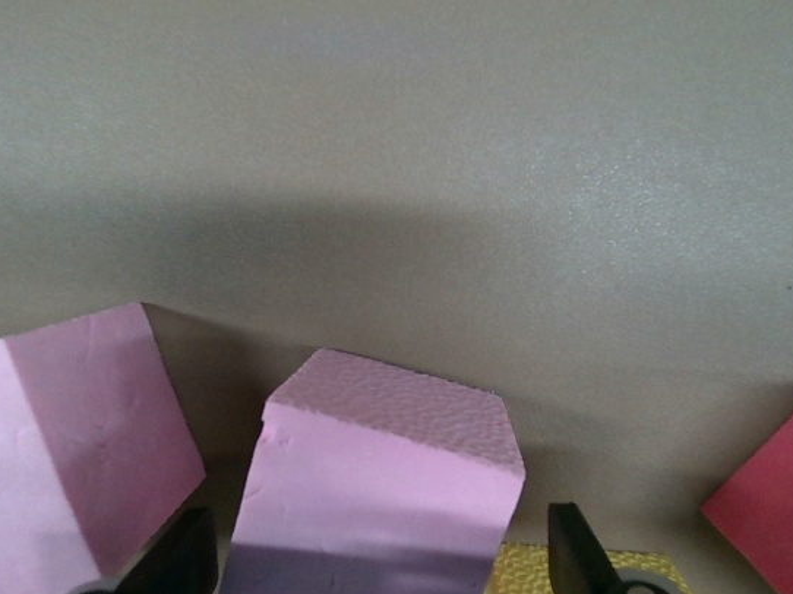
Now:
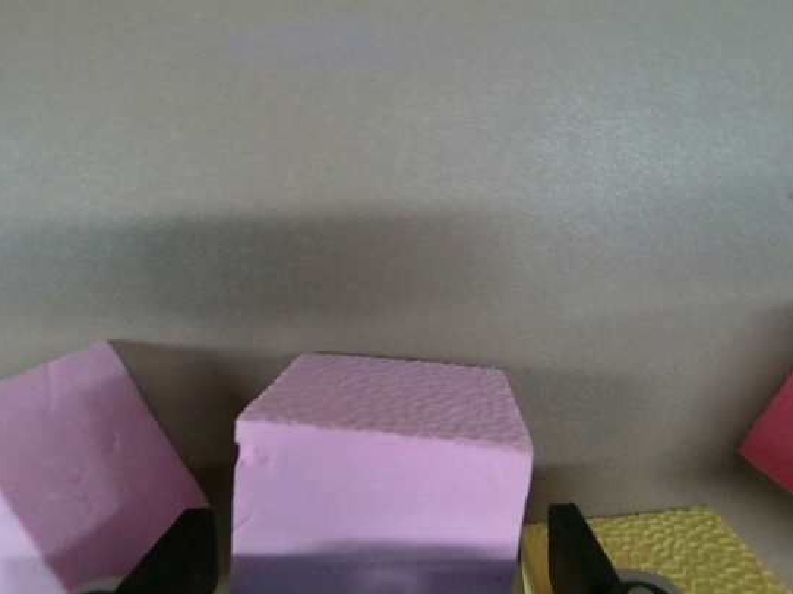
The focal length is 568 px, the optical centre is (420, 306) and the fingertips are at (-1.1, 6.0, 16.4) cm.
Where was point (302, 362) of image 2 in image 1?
[320, 356]
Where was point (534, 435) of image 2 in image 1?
[526, 461]
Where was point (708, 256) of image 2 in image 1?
[706, 328]
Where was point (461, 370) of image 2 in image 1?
[464, 390]
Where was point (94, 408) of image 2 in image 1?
[122, 364]
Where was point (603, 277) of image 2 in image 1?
[608, 328]
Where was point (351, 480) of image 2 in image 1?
[359, 473]
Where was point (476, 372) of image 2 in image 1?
[477, 394]
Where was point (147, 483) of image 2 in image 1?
[157, 444]
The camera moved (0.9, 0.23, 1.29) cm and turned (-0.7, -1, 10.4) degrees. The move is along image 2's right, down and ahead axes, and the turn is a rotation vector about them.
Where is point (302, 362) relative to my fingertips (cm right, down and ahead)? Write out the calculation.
Same point in image 1: (320, 356)
Lens distortion: small
Without the rotation = (320, 356) rotated by (0.7, 1, -10.4) degrees = (340, 365)
Shift in x = 340 − 302 = 38 px
Pixels from centre = 340 − 420 = -80 px
Depth = (focal length × move right − pixels from centre × move ahead) / shift = (568 × 0.9 − (-80) × 1.29) / 38 = (511.2 − (-103.2)) / 38 = 614.4 / 38 = 16.2 cm
Right of the camera = (x − centre x) × depth / focal length = (302 − 420) × 16.2 / 568 = -3.4 cm
Down from the camera = (y − centre y) × depth / focal length = (362 − 306) × 16.2 / 568 = 1.6 cm
From the fingertips = (right, down, depth) − fingertips = (-3.4, 1.6, 16.2) − (-1.1, 6.0, 16.4) = (-2.3, -4.4, -0.2) cm
Between the fingers? no
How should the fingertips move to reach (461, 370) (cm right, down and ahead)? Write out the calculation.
Same point in image 1: (464, 390)
Lens distortion: small
Without the rotation = (464, 390) rotated by (0.7, 1, -10.4) degrees = (488, 373)
Shift in x = 488 − 461 = 27 px
Pixels from centre = 488 − 420 = 68 px
Depth = (focal length × move right − pixels from centre × move ahead) / shift = (568 × 0.9 − 68 × 1.29) / 27 = (511.2 − 87.72) / 27 = 423.48 / 27 = 15.7 cm
Right of the camera = (x − centre x) × depth / focal length = (461 − 420) × 15.7 / 568 = 1.1 cm
Down from the camera = (y − centre y) × depth / focal length = (370 − 306) × 15.7 / 568 = 1.8 cm
From the fingertips = (right, down, depth) − fingertips = (1.1, 1.8, 15.7) − (-1.1, 6.0, 16.4) = (2.2, -4.2, -0.7) cm
Between the fingers? no
